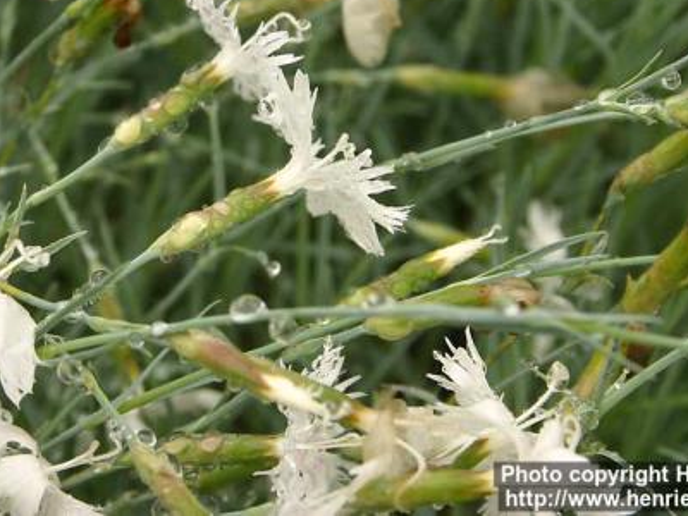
1. How far does the elongated calyx tube at [269, 379] extend at its longest?
About 26 mm
2. Teleop here, how wide is the elongated calyx tube at [269, 379] so I can set the jaws?
About 4 mm
3. What's the distance from my viewpoint to the elongated calyx tube at [269, 379]?
About 274 mm
